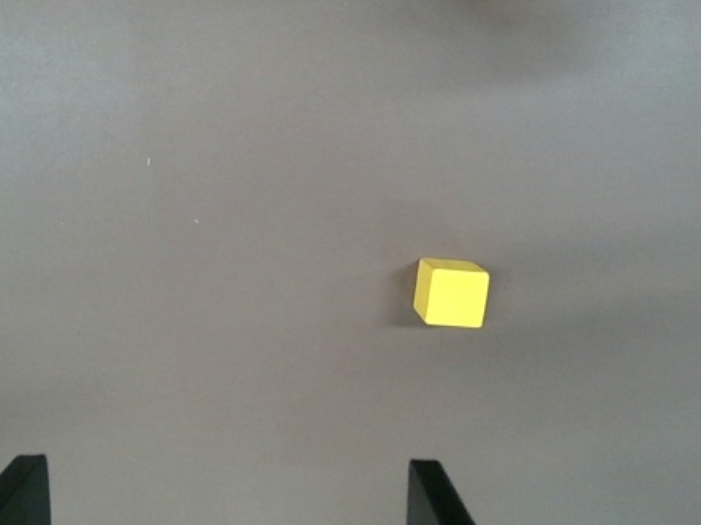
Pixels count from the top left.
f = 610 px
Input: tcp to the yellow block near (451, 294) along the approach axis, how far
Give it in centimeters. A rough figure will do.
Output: 35 centimeters.
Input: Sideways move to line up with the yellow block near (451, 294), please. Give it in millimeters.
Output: Right: 164 millimeters.
